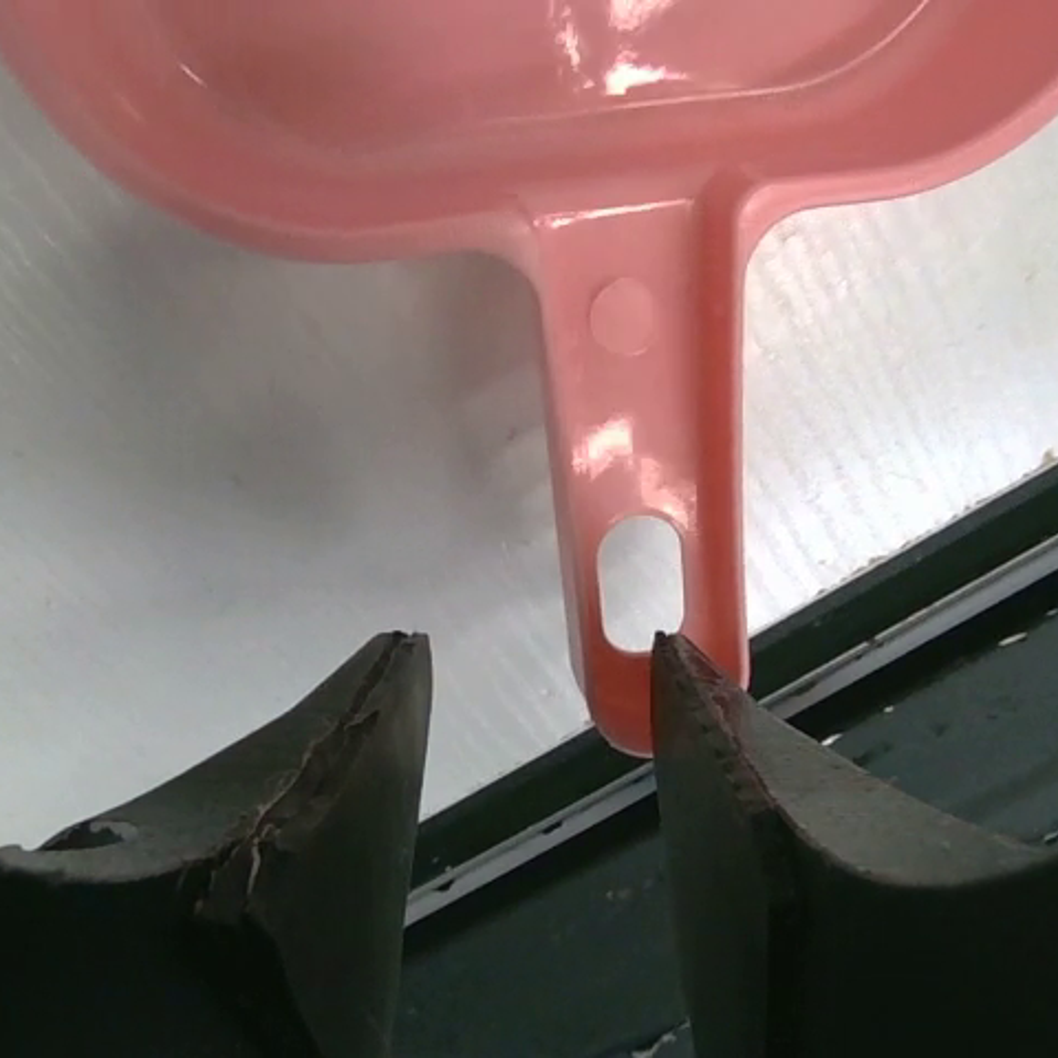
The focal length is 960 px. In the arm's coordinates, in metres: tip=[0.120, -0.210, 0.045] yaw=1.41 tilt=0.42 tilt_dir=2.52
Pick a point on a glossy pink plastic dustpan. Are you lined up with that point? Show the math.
Glossy pink plastic dustpan: at (574, 133)
Going straight down, the gripper lands at: (528, 571)
Gap right in the image ≈ 0.006 m
Gap up in the image ≈ 0.075 m
Image right, in the arm's axes = (cos(yaw), sin(yaw)) = (cos(1.41), sin(1.41)) = (0.160, 0.987)
Image up, in the arm's axes = (-sin(yaw), cos(yaw)) = (-0.987, 0.160)
Move = gap right * image right + gap up * image up = 0.006 * (0.160, 0.987) + 0.075 * (-0.987, 0.160) = (-0.073, 0.018) m
Target = tip + move = (0.120, -0.210) + (-0.073, 0.018) = (0.047, -0.192) m
Length of the move = sqrt((-0.073)^2 + 0.018^2) = 0.075 m
Lined up (within 0.02 m)? 0.075 >= 0.02, so no
